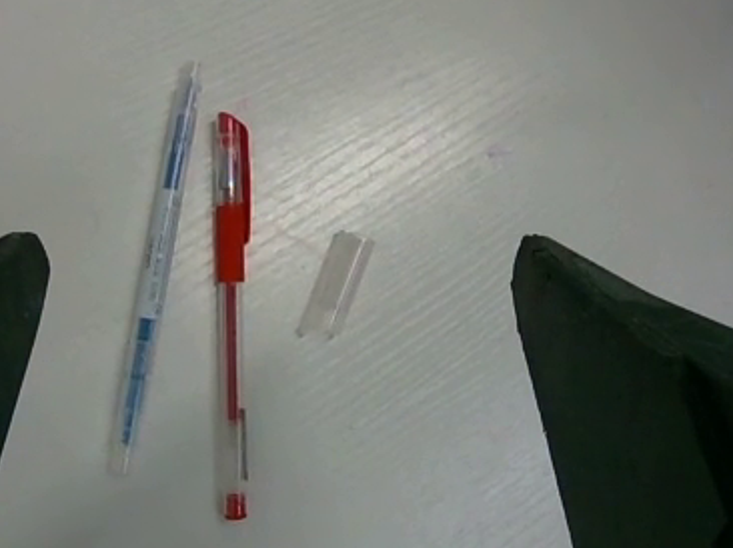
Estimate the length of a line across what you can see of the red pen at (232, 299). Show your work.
Physical span ≈ 14.8 cm
Edges: (232, 116), (232, 520)
Apparent span = 520 - 116 = 404 px
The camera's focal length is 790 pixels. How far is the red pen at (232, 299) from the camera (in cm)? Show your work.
Depth = focal length × physical span / apparent span = 790 × 14.8 / 404 = 28.9 cm
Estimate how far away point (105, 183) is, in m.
0.296
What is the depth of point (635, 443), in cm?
9.5
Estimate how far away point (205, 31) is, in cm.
31.8
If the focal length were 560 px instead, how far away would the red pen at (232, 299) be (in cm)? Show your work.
Depth = focal length × physical span / apparent span = 560 × 14.8 / 404 = 20.5 cm
